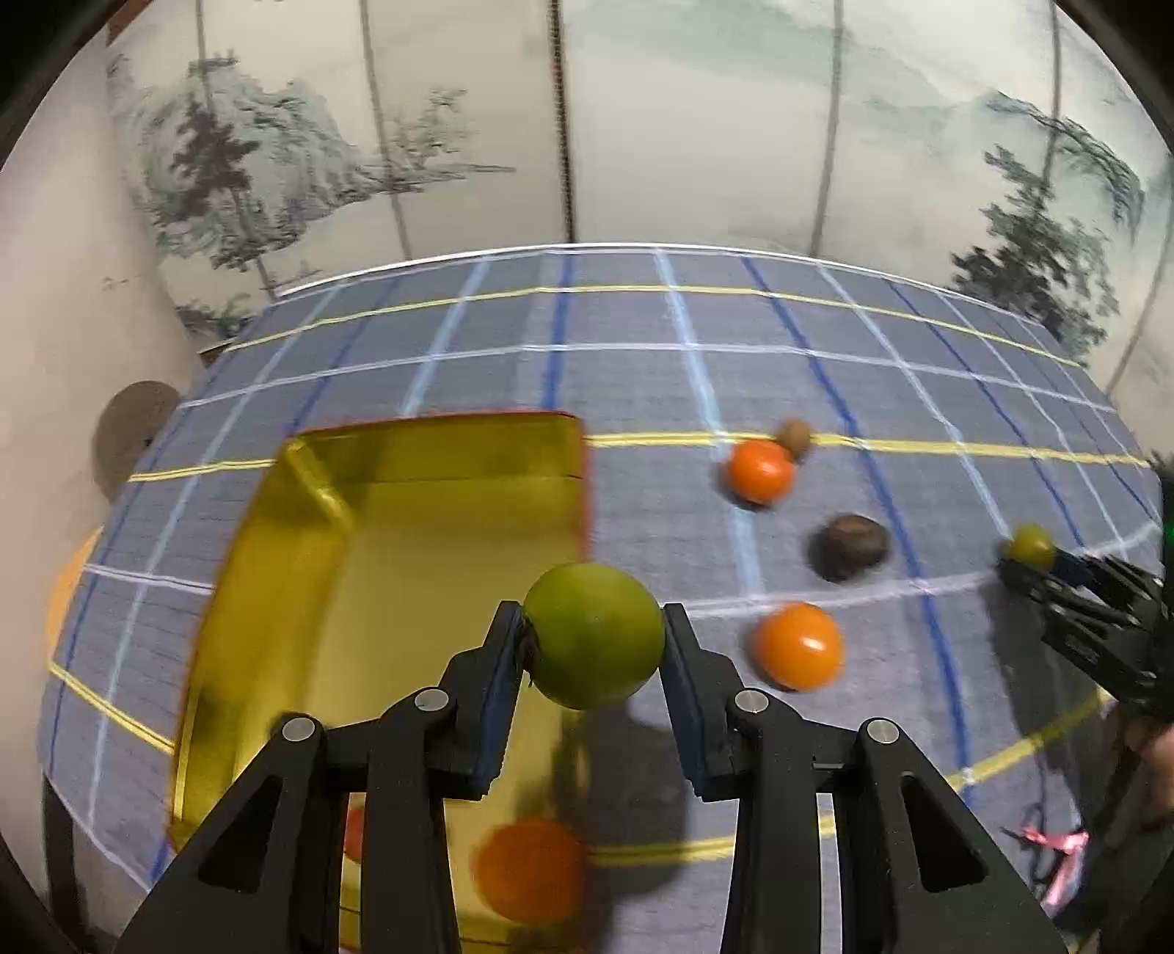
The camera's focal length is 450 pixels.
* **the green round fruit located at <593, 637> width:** 3.1 cm
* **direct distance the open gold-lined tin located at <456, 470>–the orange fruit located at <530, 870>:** 20.1 cm
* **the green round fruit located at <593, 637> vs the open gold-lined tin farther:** the open gold-lined tin
